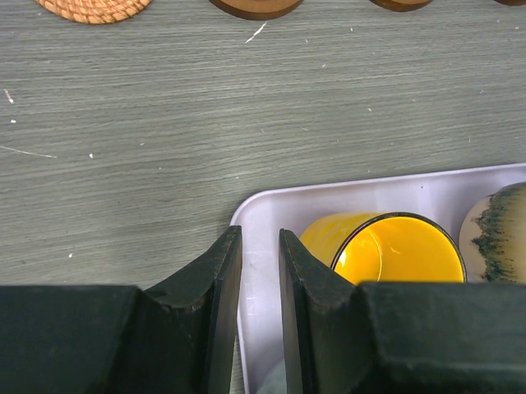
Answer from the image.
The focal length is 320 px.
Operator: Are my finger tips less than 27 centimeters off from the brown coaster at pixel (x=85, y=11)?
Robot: yes
